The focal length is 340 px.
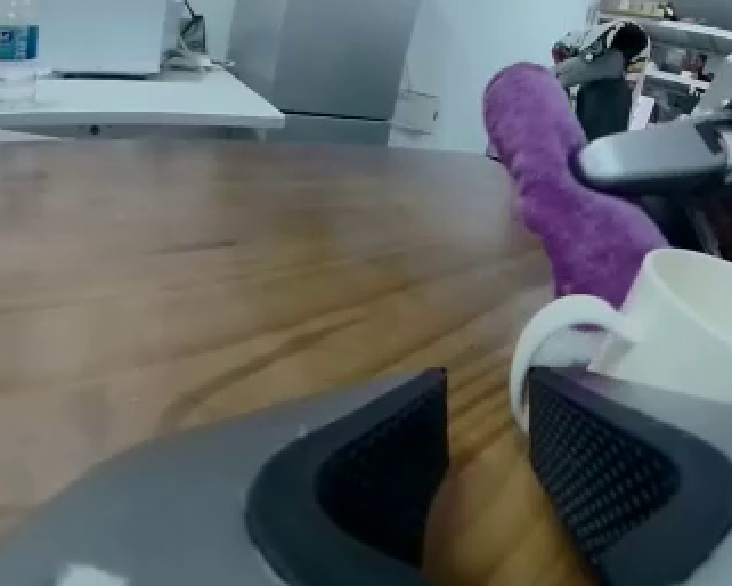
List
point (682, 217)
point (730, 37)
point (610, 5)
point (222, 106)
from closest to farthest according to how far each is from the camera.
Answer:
point (682, 217) < point (222, 106) < point (730, 37) < point (610, 5)

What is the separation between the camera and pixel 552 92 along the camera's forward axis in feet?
0.442

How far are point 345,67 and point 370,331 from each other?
1.168 m

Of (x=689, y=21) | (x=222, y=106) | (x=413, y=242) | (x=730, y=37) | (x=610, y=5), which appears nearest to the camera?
(x=413, y=242)

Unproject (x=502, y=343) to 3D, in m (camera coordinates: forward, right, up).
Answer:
(0.200, 0.080, -0.033)

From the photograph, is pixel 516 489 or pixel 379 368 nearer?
pixel 516 489

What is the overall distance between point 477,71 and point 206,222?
207.4 centimetres

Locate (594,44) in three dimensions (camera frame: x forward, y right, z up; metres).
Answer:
(0.764, 0.726, 0.825)

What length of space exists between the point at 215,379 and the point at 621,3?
11.401ft

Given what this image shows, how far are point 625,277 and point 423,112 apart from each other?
191.6 centimetres

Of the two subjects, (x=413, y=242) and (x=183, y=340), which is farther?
(x=413, y=242)

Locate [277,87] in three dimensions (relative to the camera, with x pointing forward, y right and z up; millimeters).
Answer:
(983, -315, 615)

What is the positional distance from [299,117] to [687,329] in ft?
4.039

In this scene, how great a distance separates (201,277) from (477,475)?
18.8 cm

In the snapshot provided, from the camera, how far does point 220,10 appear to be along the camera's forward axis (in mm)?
1196

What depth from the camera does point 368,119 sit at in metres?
1.250

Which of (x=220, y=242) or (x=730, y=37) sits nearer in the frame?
(x=220, y=242)

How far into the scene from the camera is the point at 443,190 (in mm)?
433

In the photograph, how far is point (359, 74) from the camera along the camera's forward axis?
1.098 meters

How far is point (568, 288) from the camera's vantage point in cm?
13.7

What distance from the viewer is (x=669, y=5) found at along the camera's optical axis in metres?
1.327

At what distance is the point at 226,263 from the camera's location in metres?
0.237

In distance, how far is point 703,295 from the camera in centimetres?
8.8
